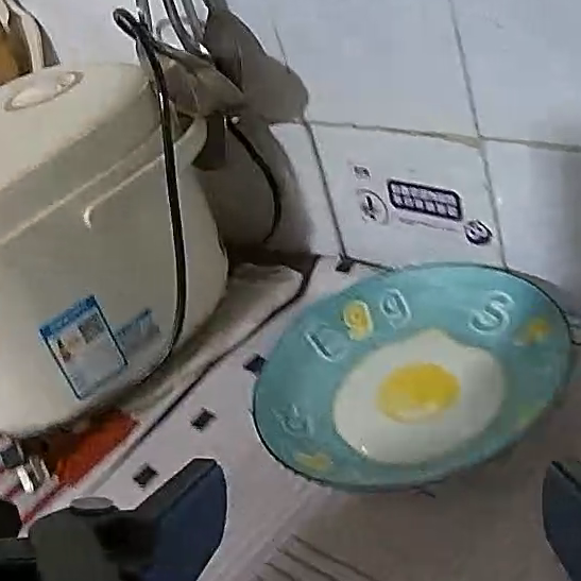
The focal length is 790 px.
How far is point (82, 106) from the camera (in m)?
0.478
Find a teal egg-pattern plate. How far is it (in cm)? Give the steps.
Pixel: (420, 373)
Edge pixels: (262, 439), (561, 312)
Size in pixels = sqrt((561 - 262)^2 + (439 - 312)^2) = 325 px
True size: about 19.2 cm
Depth = focal length * true size / size in pixels = 790 * 19.2 / 325 = 46.7 cm
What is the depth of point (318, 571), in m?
0.385
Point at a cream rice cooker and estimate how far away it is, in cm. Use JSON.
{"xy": [18, 228], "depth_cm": 44.2}
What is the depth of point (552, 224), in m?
0.474
